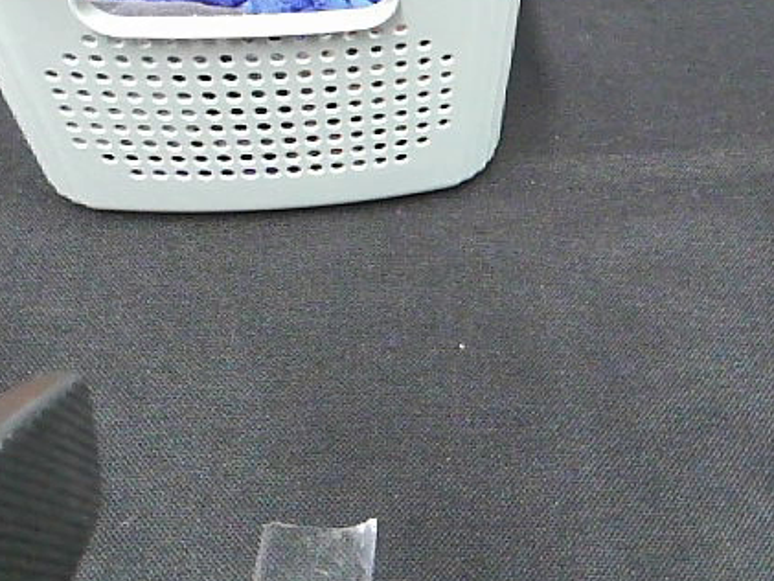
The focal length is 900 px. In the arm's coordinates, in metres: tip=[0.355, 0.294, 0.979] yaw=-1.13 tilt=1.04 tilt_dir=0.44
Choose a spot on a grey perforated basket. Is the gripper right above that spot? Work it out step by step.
Grey perforated basket: at (269, 109)
Where the gripper would land: below the picture
Error right in the picture ≈ -0.078 m
Error up in the picture ≈ 0.231 m
Picture right, in the arm's axes = (cos(yaw), sin(yaw)) = (cos(-1.13), sin(-1.13)) = (0.427, -0.904)
Picture up, in the arm's axes = (-sin(yaw), cos(yaw)) = (0.904, 0.427)
Move = error right × picture right + error up × picture up = -0.078 × (0.427, -0.904) + 0.231 × (0.904, 0.427) = (0.176, 0.169) m
Goal = tip + move = (0.355, 0.294) + (0.176, 0.169) = (0.531, 0.463) m
Length of the move = √(0.176² + 0.169²) = 0.244 m
Lined up (within 0.02 m)? 0.244 ≥ 0.02, so no
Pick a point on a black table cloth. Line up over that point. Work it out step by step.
Black table cloth: at (499, 532)
Where the gripper would land: below the picture
Error right in the picture ≈ 0.024 m
Error up in the picture ≈ 0.073 m
Picture right, in the arm's axes = (cos(yaw), sin(yaw)) = (cos(-1.13), sin(-1.13)) = (0.427, -0.904)
Picture up, in the arm's axes = (-sin(yaw), cos(yaw)) = (0.904, 0.427)
Move = error right × picture right + error up × picture up = 0.024 × (0.427, -0.904) + 0.073 × (0.904, 0.427) = (0.076, 0.009) m
Goal = tip + move = (0.355, 0.294) + (0.076, 0.009) = (0.431, 0.303) m
Length of the move = √(0.076² + 0.009²) = 0.077 m
Lined up before moving (within 0.02 m)? 0.077 ≥ 0.02, so no
